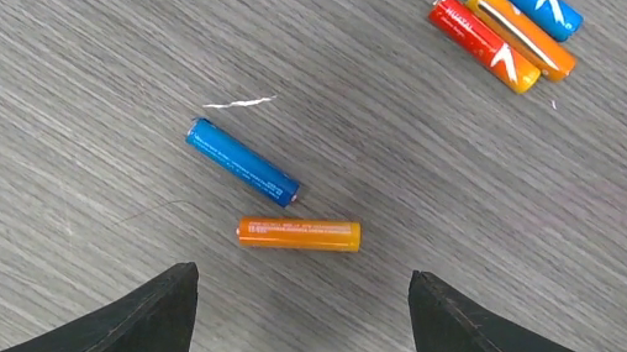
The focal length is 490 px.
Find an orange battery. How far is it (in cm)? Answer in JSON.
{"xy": [296, 234], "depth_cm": 16.8}
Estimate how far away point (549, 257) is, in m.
0.178
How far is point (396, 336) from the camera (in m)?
0.181
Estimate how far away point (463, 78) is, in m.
0.171
